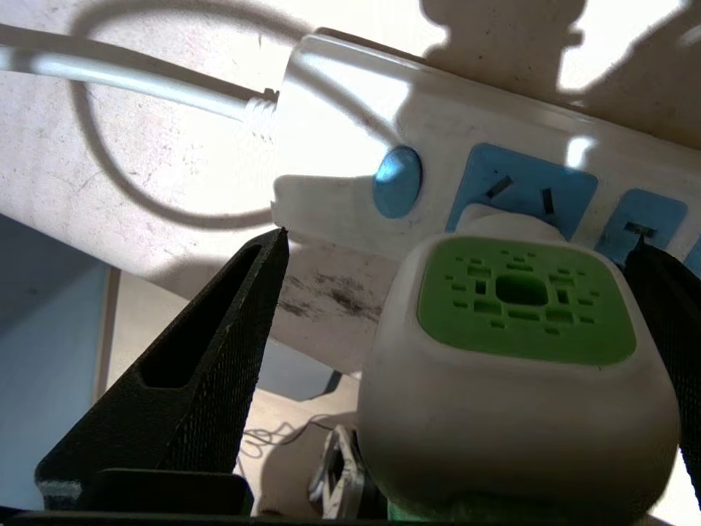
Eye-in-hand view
Would a person facing the camera see the round blue switch to the right of the power strip? -> yes
After mirroring the image top-to-bottom, is the power strip on the right or left side? -> right
